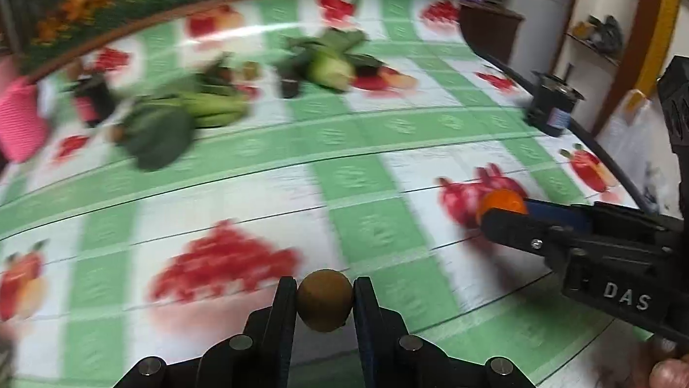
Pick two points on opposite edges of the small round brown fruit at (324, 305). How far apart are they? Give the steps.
Actual size ≈ 2.5 cm
Edges: (324, 269), (324, 332)
Size in the image = 332 - 269 = 63 px
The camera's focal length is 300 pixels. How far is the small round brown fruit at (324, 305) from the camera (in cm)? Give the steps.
Depth = focal length · actual size / size in the image = 300 · 2.5 / 63 = 11.9 cm
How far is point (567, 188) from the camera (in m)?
0.222
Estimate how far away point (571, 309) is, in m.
0.147
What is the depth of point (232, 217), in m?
0.197
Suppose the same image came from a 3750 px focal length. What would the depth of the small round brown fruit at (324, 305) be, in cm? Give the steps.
Depth = focal length · actual size / size in the image = 3750 · 2.5 / 63 = 148.8 cm
